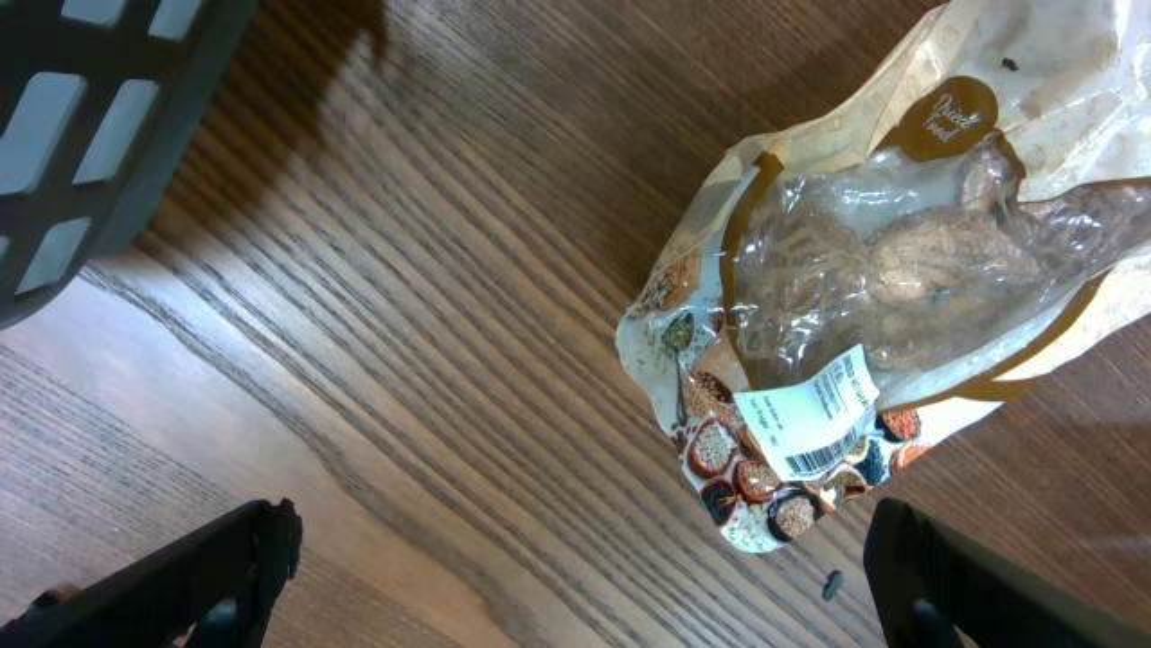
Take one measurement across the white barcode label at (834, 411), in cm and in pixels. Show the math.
Physical size: about 3.8 cm
Edge pixels: (760, 442), (877, 395)
Apparent size = sqrt((877 - 760)^2 + (442 - 395)^2) = 126 px
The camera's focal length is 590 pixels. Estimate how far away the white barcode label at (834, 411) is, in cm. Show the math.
Depth = focal length * physical size / apparent size = 590 * 3.8 / 126 = 17.8 cm
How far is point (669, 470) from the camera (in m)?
0.209
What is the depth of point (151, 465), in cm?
20.8
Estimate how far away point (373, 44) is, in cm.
16.9
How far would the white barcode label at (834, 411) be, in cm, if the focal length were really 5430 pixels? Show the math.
Depth = focal length * physical size / apparent size = 5430 * 3.8 / 126 = 163.8 cm
